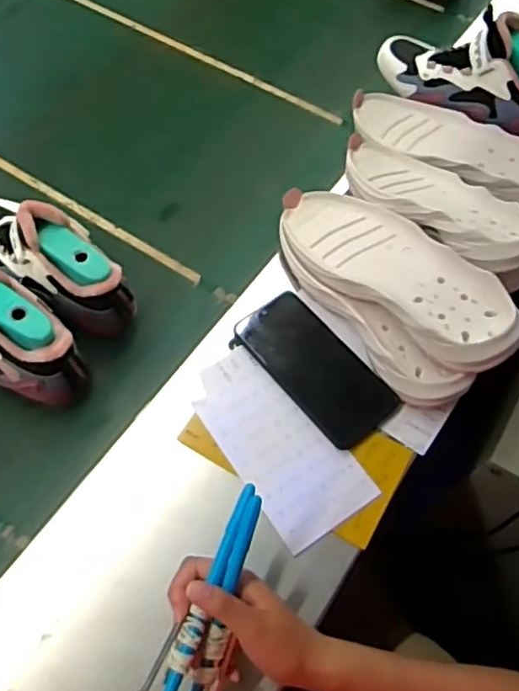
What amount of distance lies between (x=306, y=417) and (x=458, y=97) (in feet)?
1.45

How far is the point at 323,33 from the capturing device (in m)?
0.86

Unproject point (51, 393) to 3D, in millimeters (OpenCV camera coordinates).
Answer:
(-192, 45, 579)

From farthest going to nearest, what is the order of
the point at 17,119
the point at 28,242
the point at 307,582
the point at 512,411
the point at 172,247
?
the point at 17,119 > the point at 172,247 > the point at 512,411 > the point at 28,242 > the point at 307,582

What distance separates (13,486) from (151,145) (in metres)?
0.43

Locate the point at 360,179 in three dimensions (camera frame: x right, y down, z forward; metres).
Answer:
(0.107, -0.176, 0.654)

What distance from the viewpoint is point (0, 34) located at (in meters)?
0.89

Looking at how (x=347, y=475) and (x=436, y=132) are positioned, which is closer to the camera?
(x=347, y=475)

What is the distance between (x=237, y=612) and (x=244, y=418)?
18.7 cm

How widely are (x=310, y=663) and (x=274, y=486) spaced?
0.15 metres

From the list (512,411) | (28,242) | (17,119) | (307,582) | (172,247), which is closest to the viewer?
(307,582)

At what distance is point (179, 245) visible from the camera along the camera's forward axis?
0.71 m

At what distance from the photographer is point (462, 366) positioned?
549 mm

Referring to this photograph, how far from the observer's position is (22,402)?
61.6 cm

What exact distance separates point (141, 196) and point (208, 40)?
29.9 centimetres

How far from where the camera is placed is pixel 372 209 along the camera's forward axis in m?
0.64

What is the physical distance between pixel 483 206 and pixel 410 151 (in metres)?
0.14

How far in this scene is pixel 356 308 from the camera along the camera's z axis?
0.60 meters

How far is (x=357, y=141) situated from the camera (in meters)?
0.68

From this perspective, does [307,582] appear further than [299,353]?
No

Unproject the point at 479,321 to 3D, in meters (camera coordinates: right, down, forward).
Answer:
(0.196, -0.022, 0.546)

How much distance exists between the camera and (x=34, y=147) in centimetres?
78.4

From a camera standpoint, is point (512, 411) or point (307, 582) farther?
point (512, 411)
